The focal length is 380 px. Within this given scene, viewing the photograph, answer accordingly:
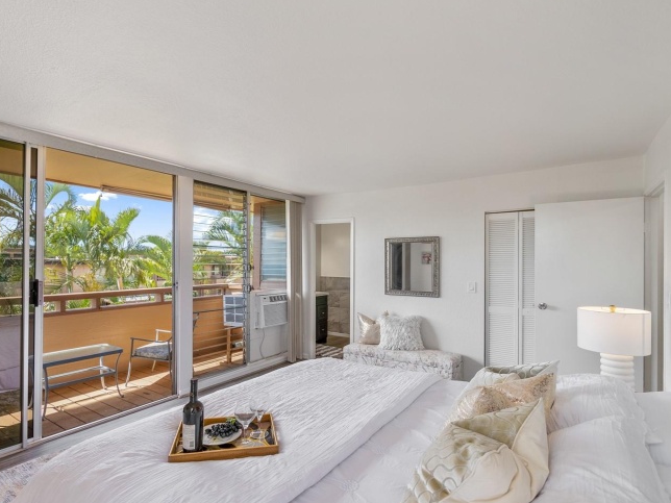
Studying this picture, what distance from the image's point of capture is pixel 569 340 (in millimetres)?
3786

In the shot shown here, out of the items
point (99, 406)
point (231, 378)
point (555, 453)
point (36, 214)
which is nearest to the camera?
point (555, 453)

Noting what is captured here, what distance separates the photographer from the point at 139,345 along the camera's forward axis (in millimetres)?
4976

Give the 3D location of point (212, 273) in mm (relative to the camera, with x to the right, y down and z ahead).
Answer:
(-1506, 269, 4608)

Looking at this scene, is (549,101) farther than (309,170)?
No

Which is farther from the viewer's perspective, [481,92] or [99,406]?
[99,406]

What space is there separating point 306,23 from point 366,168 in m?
2.48

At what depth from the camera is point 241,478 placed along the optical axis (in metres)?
1.39

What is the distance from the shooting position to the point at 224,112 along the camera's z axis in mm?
2517

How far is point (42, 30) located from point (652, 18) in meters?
2.52

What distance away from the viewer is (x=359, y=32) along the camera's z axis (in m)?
1.67

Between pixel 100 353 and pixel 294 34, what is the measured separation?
380 cm

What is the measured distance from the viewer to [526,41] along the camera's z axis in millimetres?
1754

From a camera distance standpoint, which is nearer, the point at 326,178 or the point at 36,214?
the point at 36,214

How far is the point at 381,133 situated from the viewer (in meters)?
2.99

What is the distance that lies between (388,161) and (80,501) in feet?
11.0

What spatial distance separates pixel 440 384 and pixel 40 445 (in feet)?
10.0

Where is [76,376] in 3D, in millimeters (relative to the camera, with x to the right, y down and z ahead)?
(-2995, 1446, 4297)

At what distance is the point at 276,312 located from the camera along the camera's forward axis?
536 centimetres

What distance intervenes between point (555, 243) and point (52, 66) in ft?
13.7

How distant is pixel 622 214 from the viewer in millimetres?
3582

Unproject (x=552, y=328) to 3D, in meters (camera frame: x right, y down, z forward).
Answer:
(2.14, 0.77, 3.86)

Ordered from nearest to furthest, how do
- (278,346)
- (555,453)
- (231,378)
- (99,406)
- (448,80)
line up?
(555,453) → (448,80) → (99,406) → (231,378) → (278,346)
